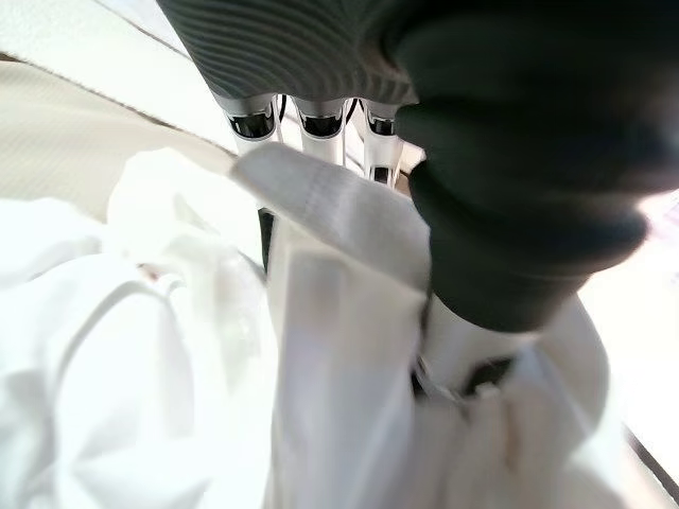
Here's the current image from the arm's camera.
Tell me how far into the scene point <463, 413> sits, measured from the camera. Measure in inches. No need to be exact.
4
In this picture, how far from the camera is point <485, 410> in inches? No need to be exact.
4
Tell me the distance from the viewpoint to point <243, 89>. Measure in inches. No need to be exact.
3
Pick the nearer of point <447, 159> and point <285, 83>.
point <447, 159>
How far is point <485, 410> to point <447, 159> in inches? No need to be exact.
3
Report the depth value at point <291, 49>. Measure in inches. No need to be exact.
3
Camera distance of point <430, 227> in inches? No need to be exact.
3
